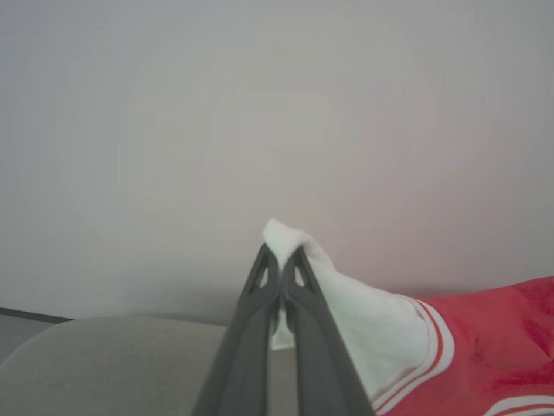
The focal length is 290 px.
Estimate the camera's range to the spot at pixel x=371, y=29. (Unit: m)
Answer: 0.265 m
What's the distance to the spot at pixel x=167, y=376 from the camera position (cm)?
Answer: 27.5 cm
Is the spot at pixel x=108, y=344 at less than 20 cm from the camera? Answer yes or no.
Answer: no
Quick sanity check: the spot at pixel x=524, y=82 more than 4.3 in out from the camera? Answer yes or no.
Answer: yes
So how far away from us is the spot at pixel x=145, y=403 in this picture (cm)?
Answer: 25.3 cm
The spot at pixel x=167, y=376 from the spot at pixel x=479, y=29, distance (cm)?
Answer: 44.6 cm
